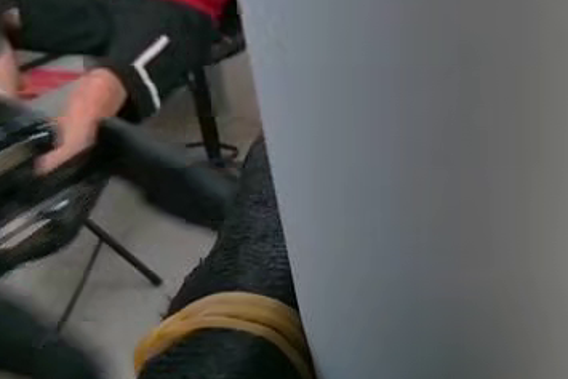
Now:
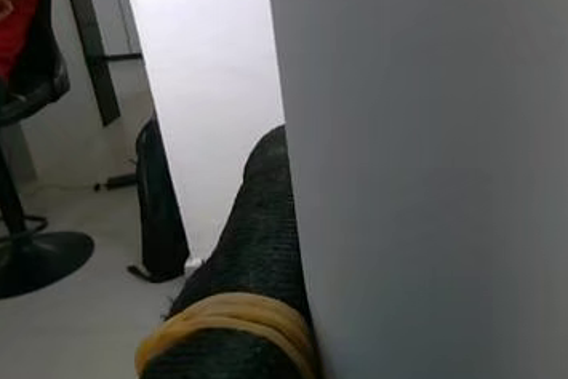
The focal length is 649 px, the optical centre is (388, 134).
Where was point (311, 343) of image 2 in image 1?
on the gripper
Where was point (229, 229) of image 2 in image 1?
on the gripper
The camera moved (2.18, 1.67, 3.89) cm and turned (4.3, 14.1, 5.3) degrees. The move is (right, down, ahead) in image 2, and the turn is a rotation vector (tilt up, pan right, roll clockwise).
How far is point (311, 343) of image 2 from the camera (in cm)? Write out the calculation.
Match in image 1: it moves with the camera, so can't triangulate
Estimated depth: about 6.2 cm
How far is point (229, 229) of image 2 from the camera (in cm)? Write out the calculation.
Match in image 1: it moves with the camera, so can't triangulate
Estimated depth: about 7.0 cm
